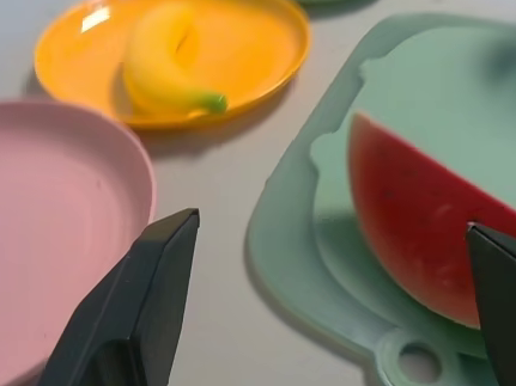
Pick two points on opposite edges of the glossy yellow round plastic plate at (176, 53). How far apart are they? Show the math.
Real size ~ 20.0 cm
Endpoints: (35, 64), (310, 43)
Size in the image = sqrt((310 - 35)**2 + (64 - 43)**2) = 276 px
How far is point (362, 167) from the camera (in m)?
0.227
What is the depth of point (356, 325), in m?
0.229
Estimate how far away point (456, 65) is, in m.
0.369
